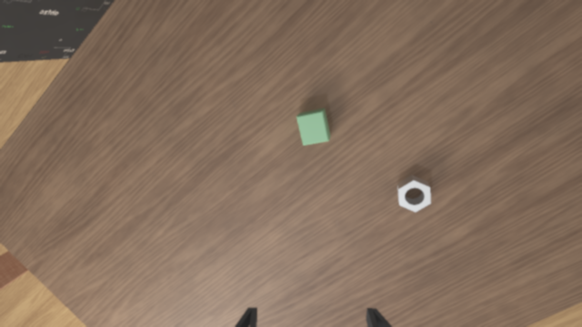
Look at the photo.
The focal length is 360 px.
**Question:** does the gripper need to shift left to line up with the block
**Answer:** Nope

**Question:** Looking down the gripper's axis, how far ahead of the tips is the nut? Tell me briefly.
**Answer:** Roughly 244 millimeters.

**Question:** Do you know how far the fingertips are from the surface at column 482, row 230? Tell me briefly.
**Answer:** approx 332 millimeters

**Question:** Can you confirm the jaws are lined up with the surface at column 238, row 127 to within 42 millimeters?
**Answer:** Nope

**Question:** Gripper-frame vertical error to the block? Tell me briefly.
**Answer:** 6 millimeters up.

